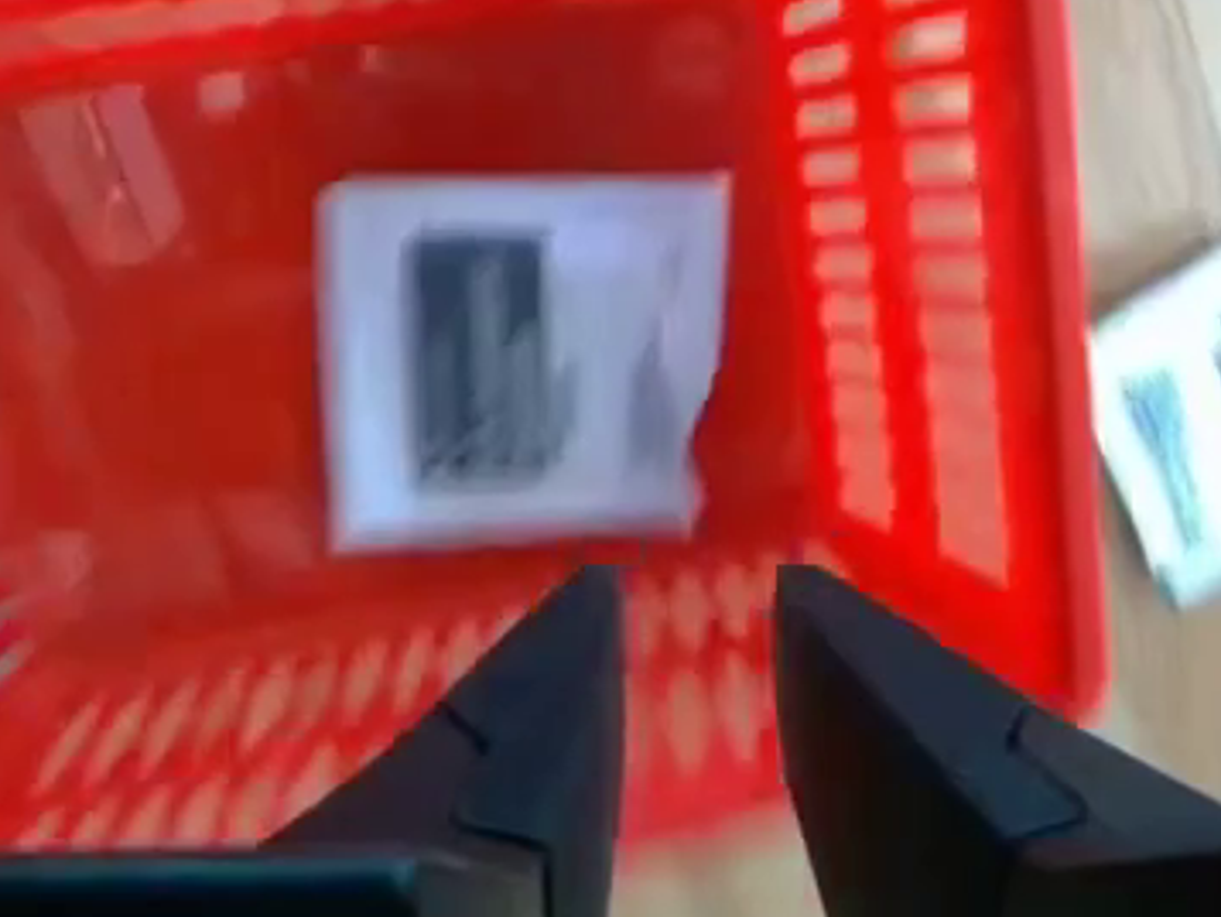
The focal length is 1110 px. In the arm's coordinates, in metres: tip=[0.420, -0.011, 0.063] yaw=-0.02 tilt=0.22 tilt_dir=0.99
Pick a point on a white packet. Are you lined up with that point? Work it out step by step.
White packet: at (521, 292)
Where the gripper would land: (618, 459)
Error right in the image: about -0.015 m
Error up in the image: about 0.027 m
Image right, in the arm's axes = (cos(yaw), sin(yaw)) = (cos(-0.02), sin(-0.02)) = (1.000, -0.020)
Image up, in the arm's axes = (-sin(yaw), cos(yaw)) = (0.020, 1.000)
Move = error right * image right + error up * image up = -0.015 * (1.000, -0.020) + 0.027 * (0.020, 1.000) = (-0.014, 0.027) m
Target = tip + move = (0.420, -0.011) + (-0.014, 0.027) = (0.406, 0.016) m
Distance to move = sqrt((-0.014)^2 + 0.027^2) = 0.030 m
Lined up (within 0.02 m)? 0.030 >= 0.02, so no
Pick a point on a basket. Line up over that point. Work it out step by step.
Basket: at (5, 631)
Where the gripper would land: (618, 459)
Error right in the image: about -0.094 m
Error up in the image: about -0.025 m
Image right, in the arm's axes = (cos(yaw), sin(yaw)) = (cos(-0.02), sin(-0.02)) = (1.000, -0.020)
Image up, in the arm's axes = (-sin(yaw), cos(yaw)) = (0.020, 1.000)
Move = error right * image right + error up * image up = -0.094 * (1.000, -0.020) + (-0.025) * (0.020, 1.000) = (-0.095, -0.023) m
Target = tip + move = (0.420, -0.011) + (-0.095, -0.023) = (0.325, -0.034) m
Distance to move = sqrt((-0.095)^2 + (-0.023)^2) = 0.098 m
Already lined up (within 0.02 m)? 0.098 >= 0.02, so no
